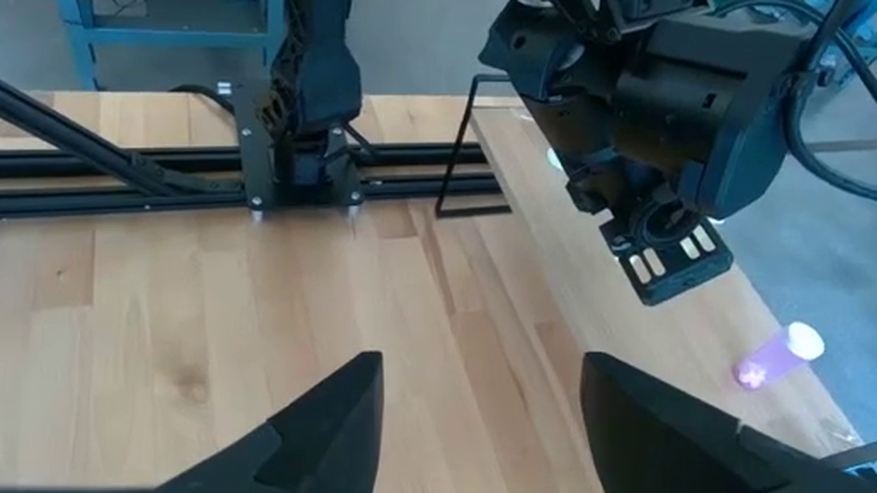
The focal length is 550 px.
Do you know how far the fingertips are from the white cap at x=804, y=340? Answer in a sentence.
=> From the end effector fingertips to the white cap at x=804, y=340 it is 374 millimetres.
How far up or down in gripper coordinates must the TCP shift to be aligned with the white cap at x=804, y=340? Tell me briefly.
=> It's 114 millimetres down in the gripper's frame.
